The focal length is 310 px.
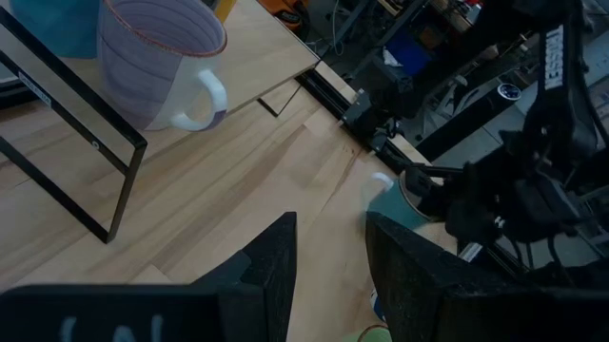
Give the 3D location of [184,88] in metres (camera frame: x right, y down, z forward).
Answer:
(-0.092, -0.064, 0.231)

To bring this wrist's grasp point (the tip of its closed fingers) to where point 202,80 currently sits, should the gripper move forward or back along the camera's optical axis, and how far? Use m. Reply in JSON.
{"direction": "forward", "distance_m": 0.120}

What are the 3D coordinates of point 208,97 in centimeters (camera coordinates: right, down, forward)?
(-7.5, -5.9, 23.7)

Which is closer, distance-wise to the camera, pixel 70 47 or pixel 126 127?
pixel 126 127

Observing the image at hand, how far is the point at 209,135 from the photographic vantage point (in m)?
0.51

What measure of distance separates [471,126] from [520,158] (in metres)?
1.54

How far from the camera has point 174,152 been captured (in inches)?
17.78

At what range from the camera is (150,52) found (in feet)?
0.66

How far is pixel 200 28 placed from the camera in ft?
0.85

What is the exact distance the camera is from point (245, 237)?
1.443 ft

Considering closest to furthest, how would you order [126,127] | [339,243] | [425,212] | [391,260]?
[391,260] → [126,127] → [425,212] → [339,243]

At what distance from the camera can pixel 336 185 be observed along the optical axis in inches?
24.47

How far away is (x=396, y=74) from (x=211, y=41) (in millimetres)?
2625

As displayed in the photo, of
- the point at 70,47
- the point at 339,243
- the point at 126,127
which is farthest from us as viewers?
the point at 339,243

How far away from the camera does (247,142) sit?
1.795ft

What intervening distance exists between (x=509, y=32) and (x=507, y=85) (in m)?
1.41

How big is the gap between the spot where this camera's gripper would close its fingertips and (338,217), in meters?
0.47

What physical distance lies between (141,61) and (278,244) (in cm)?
19.0

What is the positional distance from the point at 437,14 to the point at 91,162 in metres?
2.81

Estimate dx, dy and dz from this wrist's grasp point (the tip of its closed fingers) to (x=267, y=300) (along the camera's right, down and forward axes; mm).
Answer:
(-18, 6, -48)

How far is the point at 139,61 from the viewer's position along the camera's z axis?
0.20 m

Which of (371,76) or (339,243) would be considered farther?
(371,76)

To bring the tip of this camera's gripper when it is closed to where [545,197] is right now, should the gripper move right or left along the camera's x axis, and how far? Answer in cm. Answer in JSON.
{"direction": "right", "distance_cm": 28.4}

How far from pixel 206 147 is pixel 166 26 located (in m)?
0.25

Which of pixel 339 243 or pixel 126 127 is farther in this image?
pixel 339 243

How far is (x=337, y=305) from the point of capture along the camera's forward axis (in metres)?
0.47

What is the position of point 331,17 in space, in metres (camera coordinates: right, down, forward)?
(0.275, -1.706, 3.341)
